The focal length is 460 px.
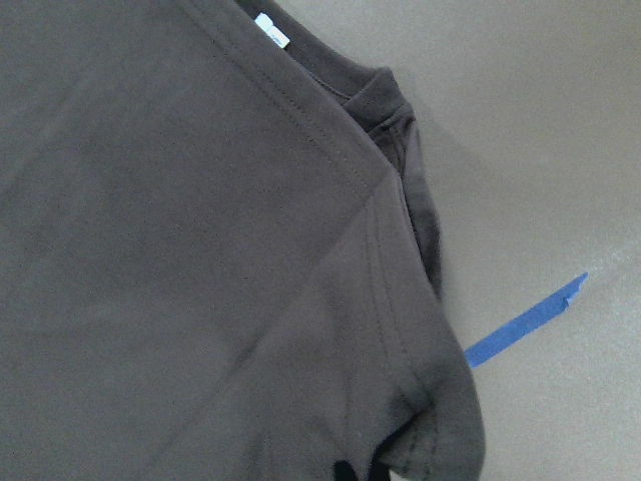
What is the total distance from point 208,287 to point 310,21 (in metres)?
0.15

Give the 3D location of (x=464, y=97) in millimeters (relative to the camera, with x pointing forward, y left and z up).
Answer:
(220, -68, 67)

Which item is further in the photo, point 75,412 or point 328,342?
point 75,412

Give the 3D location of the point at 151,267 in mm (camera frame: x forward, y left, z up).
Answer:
(262, 96, -16)

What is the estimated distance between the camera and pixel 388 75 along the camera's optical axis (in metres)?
0.22

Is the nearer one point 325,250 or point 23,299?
point 325,250

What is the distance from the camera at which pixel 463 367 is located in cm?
15.4

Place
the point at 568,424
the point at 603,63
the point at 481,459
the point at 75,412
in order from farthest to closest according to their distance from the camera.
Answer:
the point at 75,412, the point at 568,424, the point at 603,63, the point at 481,459

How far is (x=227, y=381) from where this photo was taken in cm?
24.7

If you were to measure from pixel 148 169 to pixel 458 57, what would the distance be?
0.564 ft

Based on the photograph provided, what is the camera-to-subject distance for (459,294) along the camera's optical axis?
0.756 feet

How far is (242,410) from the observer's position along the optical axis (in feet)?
0.79

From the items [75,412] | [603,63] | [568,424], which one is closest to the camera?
[603,63]

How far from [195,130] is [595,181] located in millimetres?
201

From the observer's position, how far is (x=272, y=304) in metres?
0.24

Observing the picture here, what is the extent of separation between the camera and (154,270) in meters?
0.26

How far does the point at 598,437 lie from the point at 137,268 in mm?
258

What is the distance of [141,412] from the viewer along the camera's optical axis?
260 mm

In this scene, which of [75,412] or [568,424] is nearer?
[568,424]

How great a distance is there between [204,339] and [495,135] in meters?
0.18

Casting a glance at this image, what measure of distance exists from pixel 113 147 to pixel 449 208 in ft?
0.61

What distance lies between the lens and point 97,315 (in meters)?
0.27

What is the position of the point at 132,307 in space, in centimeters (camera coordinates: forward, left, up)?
(26.4, 10.8, -3.9)
